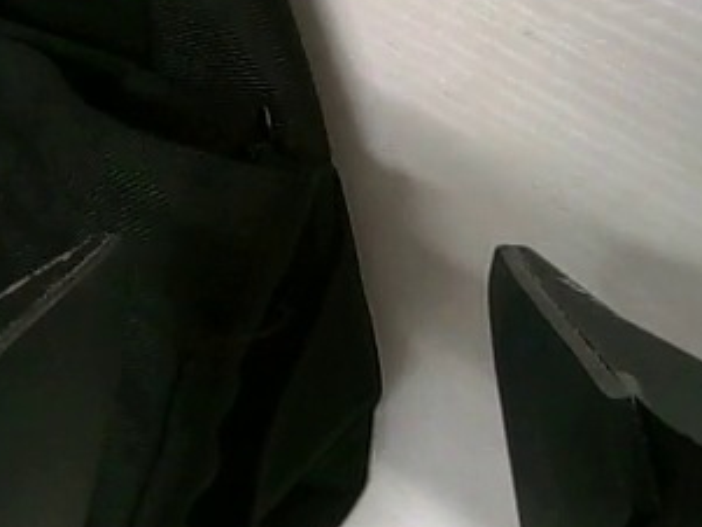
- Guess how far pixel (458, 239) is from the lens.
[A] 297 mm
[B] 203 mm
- [B] 203 mm
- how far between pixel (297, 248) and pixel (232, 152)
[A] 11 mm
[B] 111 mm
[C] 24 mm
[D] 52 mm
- [C] 24 mm
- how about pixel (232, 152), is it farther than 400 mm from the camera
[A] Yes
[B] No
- [B] No
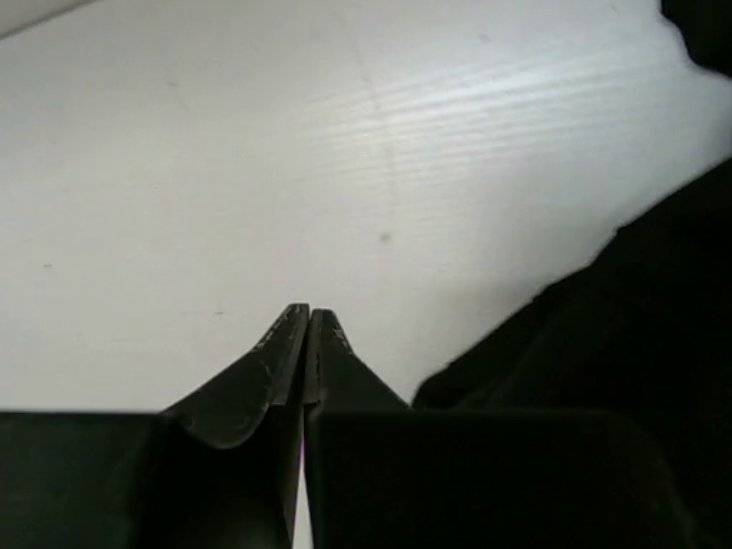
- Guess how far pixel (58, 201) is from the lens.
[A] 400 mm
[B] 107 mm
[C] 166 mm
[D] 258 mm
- [A] 400 mm
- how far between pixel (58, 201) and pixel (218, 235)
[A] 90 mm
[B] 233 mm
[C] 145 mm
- [C] 145 mm
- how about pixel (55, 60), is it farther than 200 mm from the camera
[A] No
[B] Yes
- [B] Yes
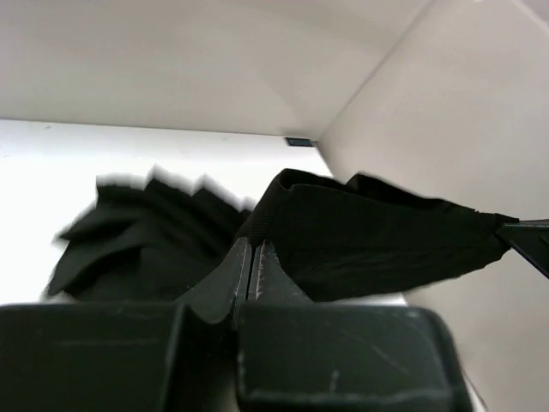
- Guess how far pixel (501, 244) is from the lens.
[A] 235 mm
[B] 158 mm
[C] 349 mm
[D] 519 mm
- [C] 349 mm
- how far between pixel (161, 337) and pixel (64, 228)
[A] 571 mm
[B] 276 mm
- [A] 571 mm
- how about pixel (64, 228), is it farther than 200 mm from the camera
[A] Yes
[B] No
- [A] Yes
